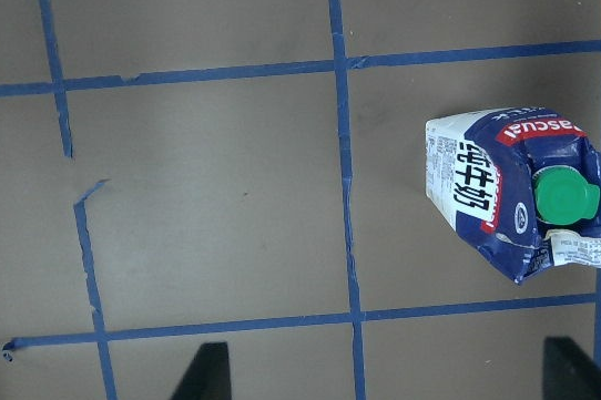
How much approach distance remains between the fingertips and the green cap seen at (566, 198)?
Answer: 0.123 metres
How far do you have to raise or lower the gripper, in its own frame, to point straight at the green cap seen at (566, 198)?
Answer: up 0.026 metres
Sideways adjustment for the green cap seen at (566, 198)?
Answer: right 0.107 metres
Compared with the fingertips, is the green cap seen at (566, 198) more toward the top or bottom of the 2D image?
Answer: top
